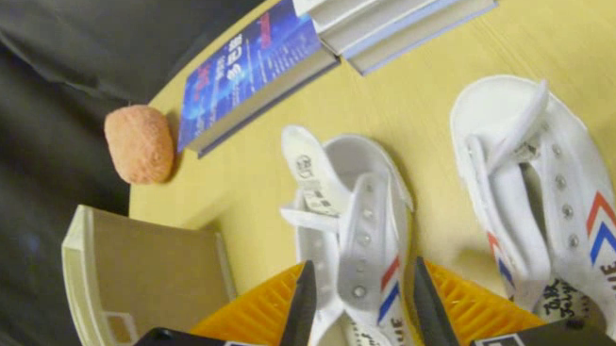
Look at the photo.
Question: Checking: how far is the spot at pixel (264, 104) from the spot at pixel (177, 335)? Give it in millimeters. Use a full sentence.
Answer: The distance of the spot at pixel (264, 104) from the spot at pixel (177, 335) is about 334 mm.

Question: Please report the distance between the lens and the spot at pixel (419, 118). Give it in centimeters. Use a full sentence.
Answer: Seen from the camera, the spot at pixel (419, 118) lies at a depth of 25 cm.

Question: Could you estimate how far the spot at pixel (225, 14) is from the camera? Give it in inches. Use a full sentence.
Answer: The estimated depth of the spot at pixel (225, 14) from the camera is 24 in.

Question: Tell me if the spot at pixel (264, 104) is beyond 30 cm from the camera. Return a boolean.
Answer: true

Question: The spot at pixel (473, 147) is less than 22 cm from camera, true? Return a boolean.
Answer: true

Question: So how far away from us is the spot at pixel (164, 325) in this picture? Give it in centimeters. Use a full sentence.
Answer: From the viewpoint of this photo, the spot at pixel (164, 325) is 25 cm away.

